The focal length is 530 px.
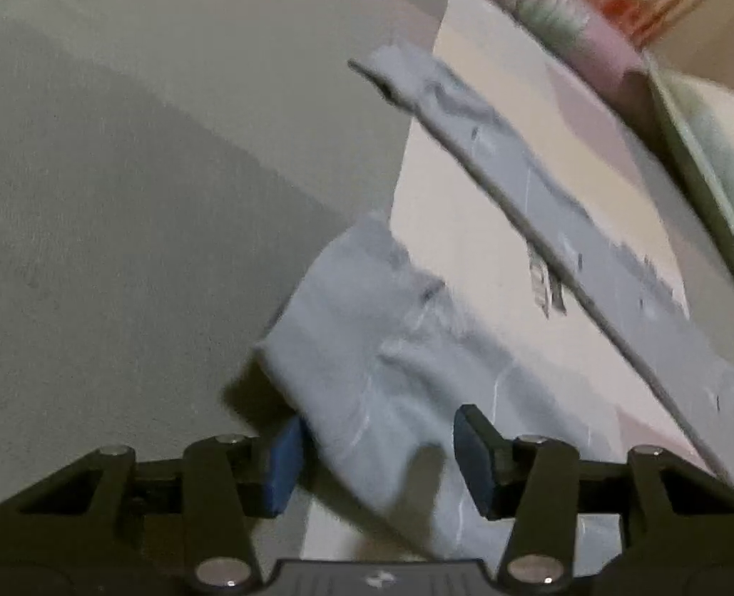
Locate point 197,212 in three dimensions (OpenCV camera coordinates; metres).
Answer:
(-0.060, -0.030, 0.180)

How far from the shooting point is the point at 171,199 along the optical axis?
0.176 meters

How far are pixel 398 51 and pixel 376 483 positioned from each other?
11.98 inches

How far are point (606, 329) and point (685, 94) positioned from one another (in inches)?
25.80

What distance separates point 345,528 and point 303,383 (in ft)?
0.146

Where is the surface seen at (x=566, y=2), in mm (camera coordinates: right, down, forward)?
(320, -478, 718)

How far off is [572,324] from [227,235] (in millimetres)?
207

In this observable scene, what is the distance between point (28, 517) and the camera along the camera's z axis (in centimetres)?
6.5

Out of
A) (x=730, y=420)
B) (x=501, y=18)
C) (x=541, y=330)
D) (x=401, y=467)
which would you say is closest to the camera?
(x=401, y=467)

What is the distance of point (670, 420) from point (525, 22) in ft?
2.179

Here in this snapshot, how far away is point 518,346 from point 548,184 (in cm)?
18.7

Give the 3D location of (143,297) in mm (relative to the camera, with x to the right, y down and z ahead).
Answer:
(-67, 0, 151)

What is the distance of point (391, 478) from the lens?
151 mm

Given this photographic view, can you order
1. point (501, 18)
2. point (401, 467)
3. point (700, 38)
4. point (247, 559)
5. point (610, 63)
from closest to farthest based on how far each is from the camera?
point (247, 559), point (401, 467), point (501, 18), point (610, 63), point (700, 38)

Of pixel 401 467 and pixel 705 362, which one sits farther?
pixel 705 362

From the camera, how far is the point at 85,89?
178 mm

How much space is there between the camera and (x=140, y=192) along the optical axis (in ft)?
0.554

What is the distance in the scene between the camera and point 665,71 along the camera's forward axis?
0.736 m

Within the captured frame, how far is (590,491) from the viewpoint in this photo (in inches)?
3.60

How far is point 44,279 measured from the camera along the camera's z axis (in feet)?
0.438

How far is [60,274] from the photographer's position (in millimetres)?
138

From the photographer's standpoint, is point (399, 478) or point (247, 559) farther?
point (399, 478)

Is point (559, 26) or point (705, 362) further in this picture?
point (559, 26)
